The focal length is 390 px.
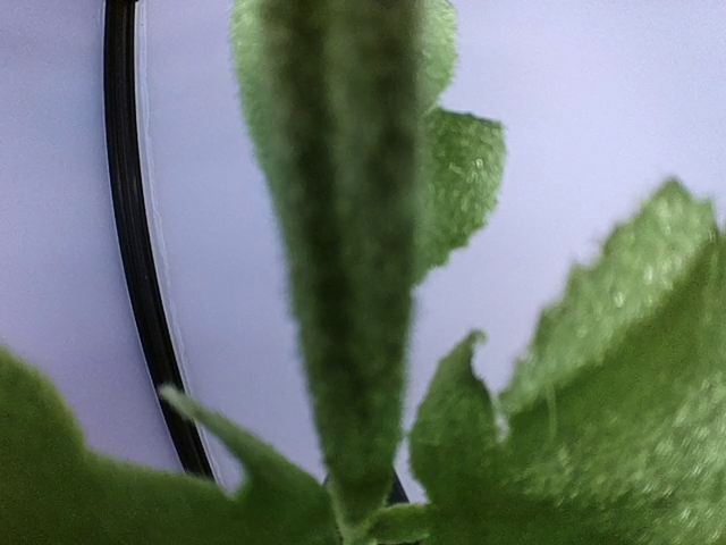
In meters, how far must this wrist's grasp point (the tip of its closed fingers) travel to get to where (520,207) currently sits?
0.37

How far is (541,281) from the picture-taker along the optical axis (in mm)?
408

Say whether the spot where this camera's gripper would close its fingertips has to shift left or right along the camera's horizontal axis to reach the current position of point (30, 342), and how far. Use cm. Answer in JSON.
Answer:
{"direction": "left", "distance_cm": 29.2}

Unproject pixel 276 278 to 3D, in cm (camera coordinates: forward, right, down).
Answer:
(43.7, -8.8, 0.6)

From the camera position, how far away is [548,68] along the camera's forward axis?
354 mm

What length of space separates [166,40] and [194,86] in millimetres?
82

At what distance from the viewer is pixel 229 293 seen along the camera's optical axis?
1.465 feet

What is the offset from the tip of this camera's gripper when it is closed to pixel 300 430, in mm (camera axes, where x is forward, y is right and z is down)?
(393, -73, 154)

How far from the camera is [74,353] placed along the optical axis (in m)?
0.32

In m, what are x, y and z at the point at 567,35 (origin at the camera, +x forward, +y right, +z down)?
(0.341, 0.245, -0.272)

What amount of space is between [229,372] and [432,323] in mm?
262

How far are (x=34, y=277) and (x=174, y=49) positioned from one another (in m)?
0.30

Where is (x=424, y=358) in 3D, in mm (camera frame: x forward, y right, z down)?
(443, 83, 98)

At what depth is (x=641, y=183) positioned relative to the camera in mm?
370

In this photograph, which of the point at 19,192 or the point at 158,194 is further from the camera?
the point at 158,194

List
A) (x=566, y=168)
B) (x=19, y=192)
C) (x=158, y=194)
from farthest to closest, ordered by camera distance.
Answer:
(x=158, y=194), (x=566, y=168), (x=19, y=192)

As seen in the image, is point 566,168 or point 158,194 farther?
point 158,194

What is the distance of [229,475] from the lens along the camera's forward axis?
1.713ft

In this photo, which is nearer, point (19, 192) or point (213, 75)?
point (19, 192)

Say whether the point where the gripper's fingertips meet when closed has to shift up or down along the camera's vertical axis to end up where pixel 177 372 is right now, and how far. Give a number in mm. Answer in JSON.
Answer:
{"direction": "down", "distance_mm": 77}

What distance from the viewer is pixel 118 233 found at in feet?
1.34

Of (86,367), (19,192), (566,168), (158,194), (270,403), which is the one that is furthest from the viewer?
(270,403)

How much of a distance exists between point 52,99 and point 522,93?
49.8 centimetres

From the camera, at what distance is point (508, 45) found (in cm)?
35.3

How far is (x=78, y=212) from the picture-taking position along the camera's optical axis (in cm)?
34.2

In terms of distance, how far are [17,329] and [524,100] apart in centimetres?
54.6

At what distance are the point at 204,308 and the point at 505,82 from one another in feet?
1.43
